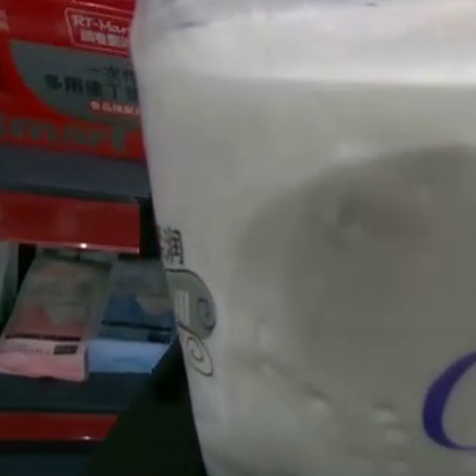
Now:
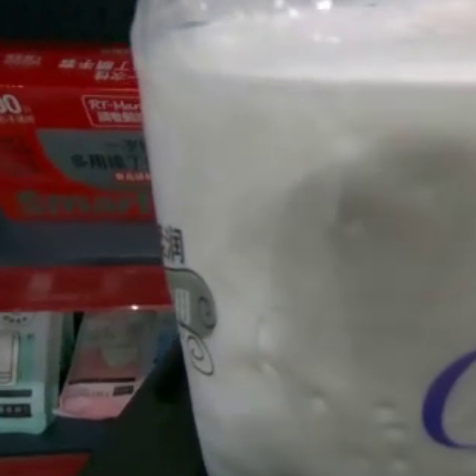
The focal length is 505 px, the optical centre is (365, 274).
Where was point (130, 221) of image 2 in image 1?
[100, 156]
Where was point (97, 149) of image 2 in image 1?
[74, 71]
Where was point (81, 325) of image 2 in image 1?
[26, 277]
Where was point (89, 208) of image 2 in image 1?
[57, 137]
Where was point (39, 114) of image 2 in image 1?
[14, 21]
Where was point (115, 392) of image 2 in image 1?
[56, 351]
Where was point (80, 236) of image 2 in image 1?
[43, 165]
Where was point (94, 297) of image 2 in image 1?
[52, 231]
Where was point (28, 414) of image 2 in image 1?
out of view
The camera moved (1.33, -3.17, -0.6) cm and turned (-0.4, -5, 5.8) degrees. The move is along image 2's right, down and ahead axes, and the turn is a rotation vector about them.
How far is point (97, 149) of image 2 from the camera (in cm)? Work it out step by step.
Match in image 1: (74, 71)
Lens distortion: small
Corrected for the turn = (74, 71) rotated by (0.4, 5, -5.8) degrees = (111, 103)
Parallax in y = 103 - 149 = -46 px
Pixels from centre = 103 - 274 = -171 px
Depth = (focal length · move down - pixels from centre · move ahead) / parallax = (505 · (-3.17) - (-171) · (-0.6)) / (-46) = (-1600.85 - 102.6) / (-46) = -1703.45 / (-46) = 37.0 cm
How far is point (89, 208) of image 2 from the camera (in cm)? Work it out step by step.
Match in image 1: (57, 137)
Lens distortion: small
Corrected for the turn = (57, 137) rotated by (0.4, 5, -5.8) degrees = (102, 168)
Parallax in y = 168 - 208 = -40 px
Pixels from centre = 168 - 274 = -106 px
Depth = (focal length · move down - pixels from centre · move ahead) / parallax = (505 · (-3.17) - (-106) · (-0.6)) / (-40) = (-1600.85 - 63.6) / (-40) = -1664.45 / (-40) = 41.6 cm
